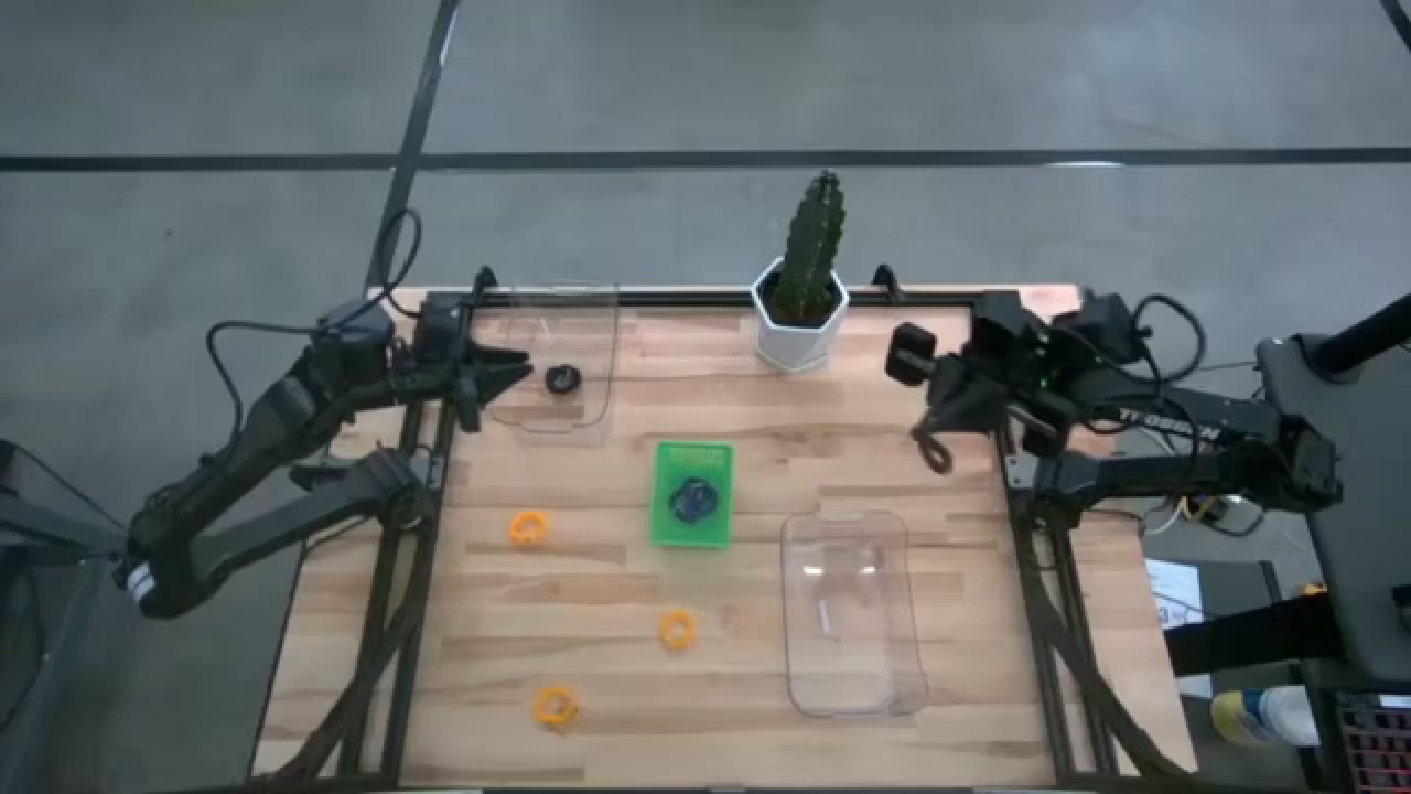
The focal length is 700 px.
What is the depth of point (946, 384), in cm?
65.2
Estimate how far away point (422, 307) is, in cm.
80.2
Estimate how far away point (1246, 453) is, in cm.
68.9
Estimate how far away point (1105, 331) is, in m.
0.63
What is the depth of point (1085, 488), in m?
0.88
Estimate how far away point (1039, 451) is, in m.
0.64
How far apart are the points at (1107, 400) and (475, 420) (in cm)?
66.8
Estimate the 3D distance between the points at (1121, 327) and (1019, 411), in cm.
12.1
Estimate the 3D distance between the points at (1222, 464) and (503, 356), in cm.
83.1
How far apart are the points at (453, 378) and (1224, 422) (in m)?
0.81
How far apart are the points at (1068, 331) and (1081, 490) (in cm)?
30.9
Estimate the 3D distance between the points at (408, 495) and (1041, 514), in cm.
84.3
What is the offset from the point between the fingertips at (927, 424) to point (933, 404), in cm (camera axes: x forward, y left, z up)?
0.9, -0.9, 1.8
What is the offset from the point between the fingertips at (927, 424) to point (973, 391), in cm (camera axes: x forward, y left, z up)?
1.3, -4.6, 3.0
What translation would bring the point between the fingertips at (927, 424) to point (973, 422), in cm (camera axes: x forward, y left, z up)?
2.6, -5.2, 0.1
